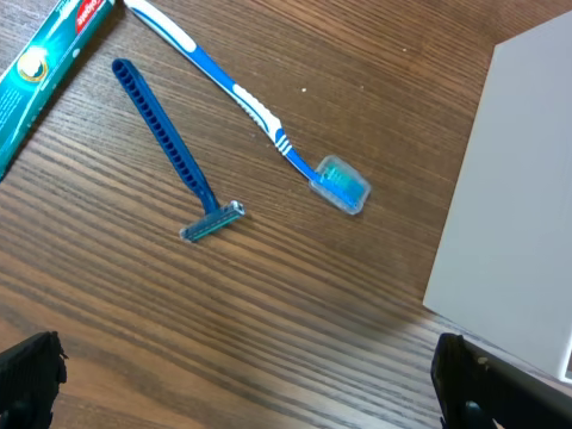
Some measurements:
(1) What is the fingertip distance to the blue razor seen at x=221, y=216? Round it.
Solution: 14 cm
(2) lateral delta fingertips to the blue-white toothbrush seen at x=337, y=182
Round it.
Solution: 5 cm right
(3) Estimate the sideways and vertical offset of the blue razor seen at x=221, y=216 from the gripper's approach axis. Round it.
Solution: 2 cm left / 3 cm down
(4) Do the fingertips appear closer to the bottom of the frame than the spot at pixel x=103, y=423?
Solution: no
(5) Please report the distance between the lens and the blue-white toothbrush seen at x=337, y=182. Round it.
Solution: 24 cm
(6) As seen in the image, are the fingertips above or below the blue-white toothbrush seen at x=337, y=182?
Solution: below
